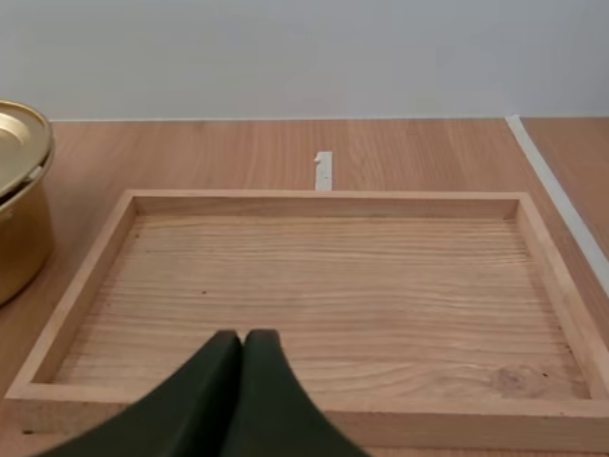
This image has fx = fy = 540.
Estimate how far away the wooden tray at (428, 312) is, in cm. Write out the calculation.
Physical size ≈ 25.8 cm
Edges: (57, 309), (592, 323)
Size in pixels = √((592 - 57)² + (323 - 309)²) = 535 px
Depth = focal length × physical size / size in pixels = 540 × 25.8 / 535 = 26.0 cm
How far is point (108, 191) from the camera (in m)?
0.397
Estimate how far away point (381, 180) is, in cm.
39.8
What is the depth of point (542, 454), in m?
0.224
